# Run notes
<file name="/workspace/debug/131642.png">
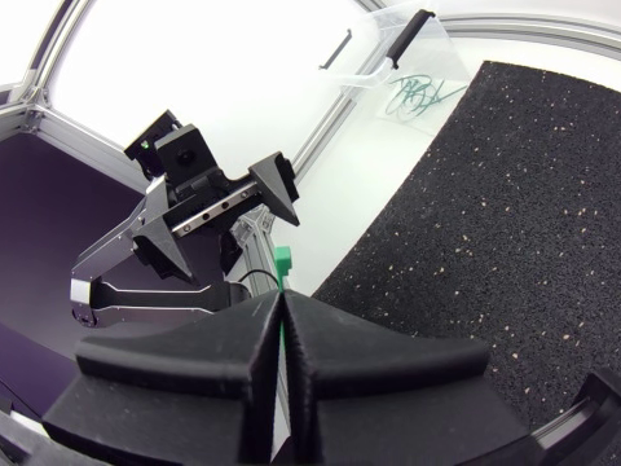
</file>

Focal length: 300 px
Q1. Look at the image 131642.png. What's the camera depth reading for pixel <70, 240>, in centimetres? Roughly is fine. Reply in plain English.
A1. Measured from the camera, pixel <70, 240> is 136 centimeters away.

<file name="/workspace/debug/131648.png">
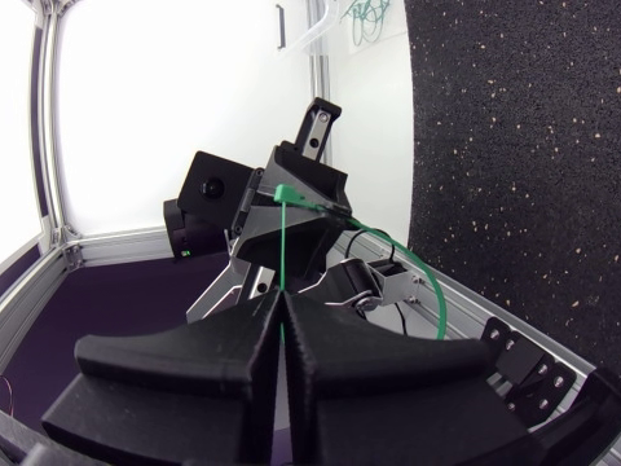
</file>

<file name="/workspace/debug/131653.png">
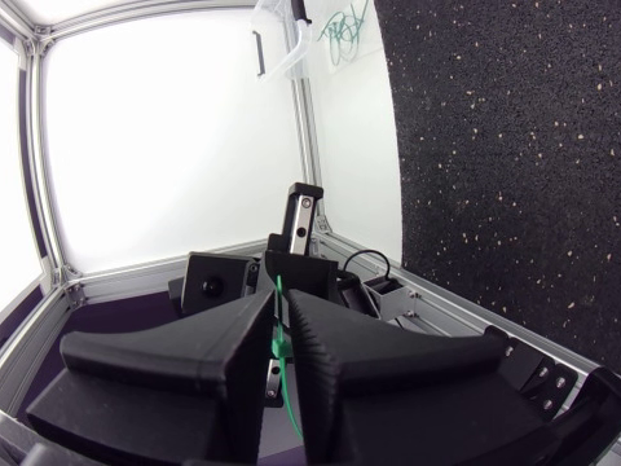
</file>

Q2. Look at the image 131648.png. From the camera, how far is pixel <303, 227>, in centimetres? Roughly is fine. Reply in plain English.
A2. The depth at pixel <303, 227> is 12 centimeters.

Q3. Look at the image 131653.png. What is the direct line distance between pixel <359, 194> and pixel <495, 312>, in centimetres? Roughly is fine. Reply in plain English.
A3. In the real scene, pixel <359, 194> and pixel <495, 312> are separated by 39 centimeters, point to point.

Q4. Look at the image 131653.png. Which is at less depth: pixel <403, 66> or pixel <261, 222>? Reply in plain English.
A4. Out of pixel <403, 66> and pixel <261, 222>, closest to the camera is pixel <403, 66>.

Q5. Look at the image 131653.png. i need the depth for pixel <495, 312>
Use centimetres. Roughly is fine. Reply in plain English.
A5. The distance between the lens and pixel <495, 312> is 34 centimeters.

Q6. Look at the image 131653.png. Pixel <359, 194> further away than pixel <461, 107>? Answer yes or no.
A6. Yes.

